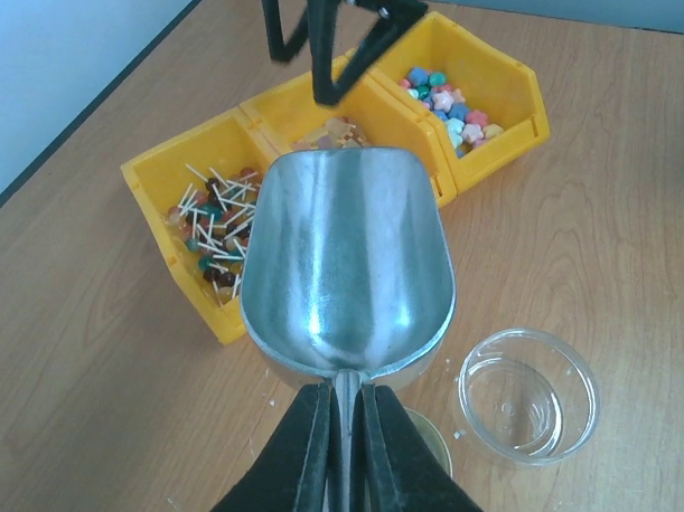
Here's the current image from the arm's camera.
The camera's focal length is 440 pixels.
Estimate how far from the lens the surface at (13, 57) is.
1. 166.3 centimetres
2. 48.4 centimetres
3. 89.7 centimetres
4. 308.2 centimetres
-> 2.
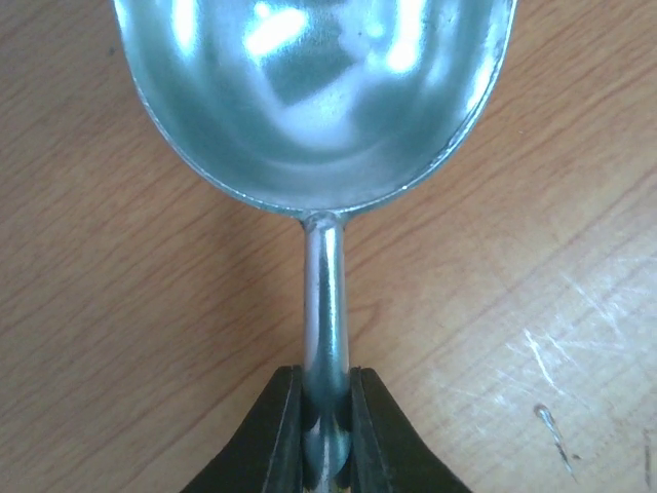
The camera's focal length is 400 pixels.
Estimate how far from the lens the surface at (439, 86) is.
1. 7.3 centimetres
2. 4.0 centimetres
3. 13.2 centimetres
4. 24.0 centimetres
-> 1.
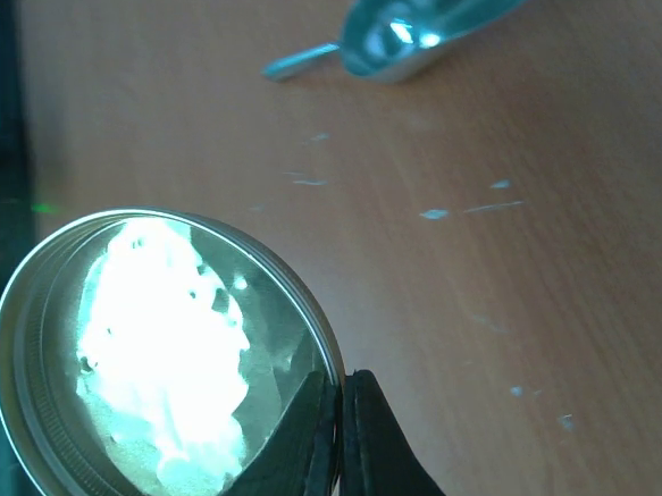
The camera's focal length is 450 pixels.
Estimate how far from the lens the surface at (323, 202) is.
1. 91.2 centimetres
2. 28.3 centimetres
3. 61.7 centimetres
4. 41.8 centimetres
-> 2.
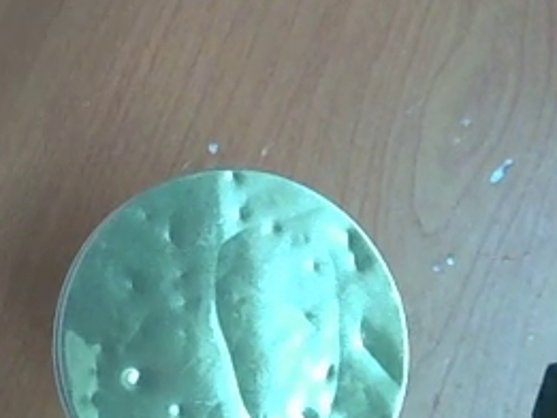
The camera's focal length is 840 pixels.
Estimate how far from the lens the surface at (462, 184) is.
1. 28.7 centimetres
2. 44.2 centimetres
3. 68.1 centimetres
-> 1.
